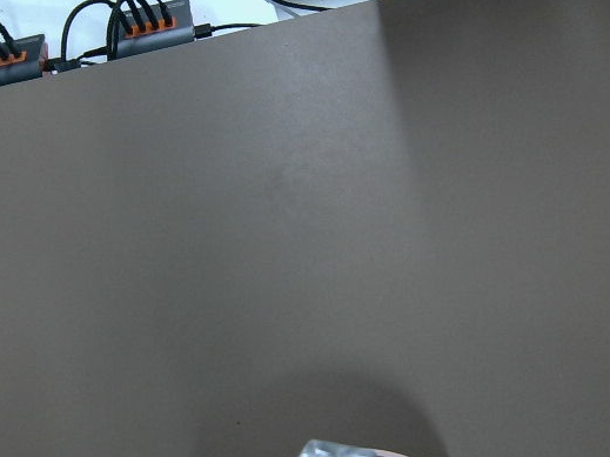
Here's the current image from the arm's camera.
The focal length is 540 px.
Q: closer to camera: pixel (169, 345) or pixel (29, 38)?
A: That's pixel (169, 345).
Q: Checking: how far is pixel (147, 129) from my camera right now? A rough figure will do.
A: It's 492 mm away.
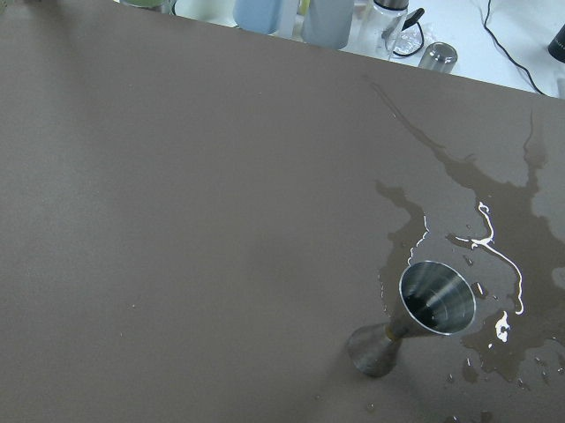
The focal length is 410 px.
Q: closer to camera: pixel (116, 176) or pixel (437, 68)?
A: That's pixel (116, 176).
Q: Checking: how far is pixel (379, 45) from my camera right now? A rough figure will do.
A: It's 608 mm away.
